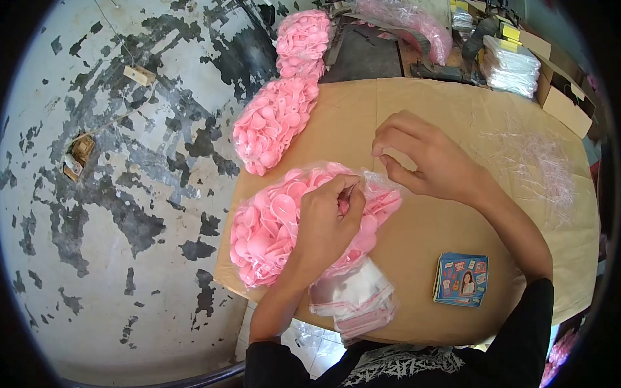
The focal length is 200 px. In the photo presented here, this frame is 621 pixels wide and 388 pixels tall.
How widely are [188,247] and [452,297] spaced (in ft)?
3.474

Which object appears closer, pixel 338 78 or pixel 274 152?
pixel 274 152

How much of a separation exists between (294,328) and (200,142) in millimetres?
1195

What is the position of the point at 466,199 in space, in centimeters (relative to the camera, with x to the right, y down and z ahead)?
(17.2, 0.7, 17.3)

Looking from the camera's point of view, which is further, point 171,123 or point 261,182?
point 171,123

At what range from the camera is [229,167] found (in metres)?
1.064

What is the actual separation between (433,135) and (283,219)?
8.71 inches

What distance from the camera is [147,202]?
651 millimetres

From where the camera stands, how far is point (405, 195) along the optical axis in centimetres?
29.2

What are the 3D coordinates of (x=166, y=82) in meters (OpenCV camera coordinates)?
(-0.654, -0.509, 0.636)

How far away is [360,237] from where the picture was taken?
0.286 meters

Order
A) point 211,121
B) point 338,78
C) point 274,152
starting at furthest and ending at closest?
1. point 211,121
2. point 338,78
3. point 274,152

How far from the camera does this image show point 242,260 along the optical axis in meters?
0.346

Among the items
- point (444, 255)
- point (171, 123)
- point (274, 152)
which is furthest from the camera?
point (171, 123)

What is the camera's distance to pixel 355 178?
0.805 ft

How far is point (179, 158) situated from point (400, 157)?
3.010ft

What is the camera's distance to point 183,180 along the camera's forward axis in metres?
0.818

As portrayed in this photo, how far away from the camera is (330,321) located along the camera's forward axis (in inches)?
11.74

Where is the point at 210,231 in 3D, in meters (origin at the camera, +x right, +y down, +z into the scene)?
(-0.539, 0.205, 0.987)

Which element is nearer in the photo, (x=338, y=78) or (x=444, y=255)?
(x=444, y=255)

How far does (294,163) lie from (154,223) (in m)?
0.722

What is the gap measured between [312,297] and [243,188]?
0.313 meters

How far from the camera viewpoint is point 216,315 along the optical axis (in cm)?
102.4
